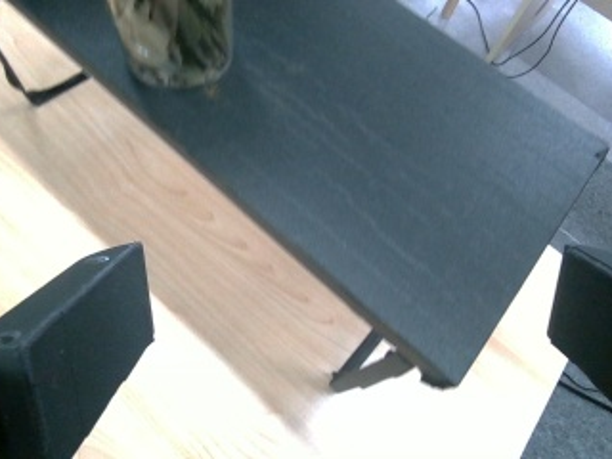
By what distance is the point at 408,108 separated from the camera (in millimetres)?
263

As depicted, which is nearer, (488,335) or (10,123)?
(488,335)

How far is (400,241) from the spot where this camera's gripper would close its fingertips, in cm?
11.7

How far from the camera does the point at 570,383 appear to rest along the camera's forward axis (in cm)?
111.9

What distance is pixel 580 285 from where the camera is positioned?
83 mm

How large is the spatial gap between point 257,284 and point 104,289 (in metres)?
0.357

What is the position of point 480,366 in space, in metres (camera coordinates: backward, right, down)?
(-0.424, 0.181, 0.142)

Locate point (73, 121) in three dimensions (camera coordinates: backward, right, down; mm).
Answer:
(-483, -268, -125)

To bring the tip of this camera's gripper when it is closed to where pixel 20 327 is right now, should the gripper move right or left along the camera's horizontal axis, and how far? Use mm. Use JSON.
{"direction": "left", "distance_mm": 52}

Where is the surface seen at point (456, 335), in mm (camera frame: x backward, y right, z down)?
(-204, 74, 53)

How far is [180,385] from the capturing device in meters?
0.380

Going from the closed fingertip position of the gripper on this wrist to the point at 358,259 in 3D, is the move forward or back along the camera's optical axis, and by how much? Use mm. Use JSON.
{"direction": "forward", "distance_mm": 103}

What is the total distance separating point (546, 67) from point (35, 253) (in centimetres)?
183.5

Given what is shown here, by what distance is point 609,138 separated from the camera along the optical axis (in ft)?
4.891

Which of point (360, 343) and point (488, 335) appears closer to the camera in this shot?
point (488, 335)

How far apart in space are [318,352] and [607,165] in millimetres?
1509

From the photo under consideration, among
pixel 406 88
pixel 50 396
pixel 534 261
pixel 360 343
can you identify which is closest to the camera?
pixel 50 396

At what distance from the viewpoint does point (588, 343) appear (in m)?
0.081

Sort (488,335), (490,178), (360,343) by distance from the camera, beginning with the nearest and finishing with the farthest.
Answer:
(488,335), (490,178), (360,343)

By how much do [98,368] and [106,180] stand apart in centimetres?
43.1

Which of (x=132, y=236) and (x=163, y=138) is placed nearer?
(x=163, y=138)

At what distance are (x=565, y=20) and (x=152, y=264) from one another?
2.074m

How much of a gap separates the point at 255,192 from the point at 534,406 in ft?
1.238

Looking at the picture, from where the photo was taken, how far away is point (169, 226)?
17.46 inches

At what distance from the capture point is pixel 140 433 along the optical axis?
0.361 m

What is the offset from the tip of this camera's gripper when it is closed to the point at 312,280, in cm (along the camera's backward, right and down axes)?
(-32.7, -0.4, 4.5)

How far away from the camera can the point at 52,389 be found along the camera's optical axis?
0.199 ft
